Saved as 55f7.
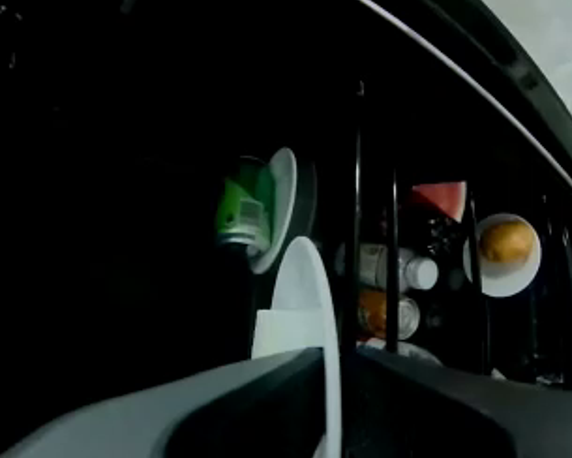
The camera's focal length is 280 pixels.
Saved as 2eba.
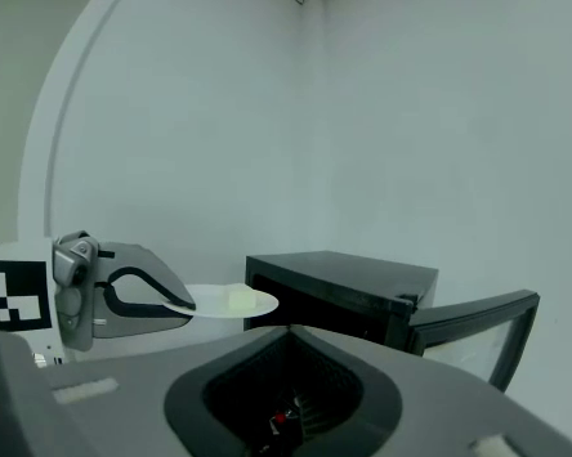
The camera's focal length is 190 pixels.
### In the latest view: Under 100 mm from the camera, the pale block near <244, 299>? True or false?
False

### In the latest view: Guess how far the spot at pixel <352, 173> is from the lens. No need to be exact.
About 724 mm

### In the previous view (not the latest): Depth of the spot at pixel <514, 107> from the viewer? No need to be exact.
About 215 mm

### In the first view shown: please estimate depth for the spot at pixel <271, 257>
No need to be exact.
About 294 mm

